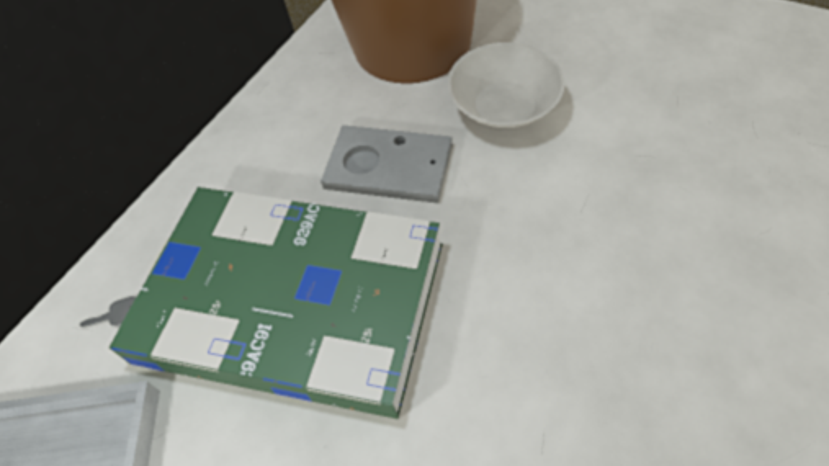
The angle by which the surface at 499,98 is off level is 0 degrees.
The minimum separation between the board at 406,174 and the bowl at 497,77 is 1.0 inches.
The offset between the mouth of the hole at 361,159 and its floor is 0.4 inches.
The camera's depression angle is 58 degrees.
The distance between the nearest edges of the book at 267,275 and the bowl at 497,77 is 4.5 inches.
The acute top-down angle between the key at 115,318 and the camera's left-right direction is 16 degrees.
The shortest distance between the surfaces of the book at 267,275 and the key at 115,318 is 0.5 inches.
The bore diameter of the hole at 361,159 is 1.4 inches.
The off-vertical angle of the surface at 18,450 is 90 degrees.
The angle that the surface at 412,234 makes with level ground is 0 degrees.
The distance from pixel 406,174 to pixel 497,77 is 6.0 inches.
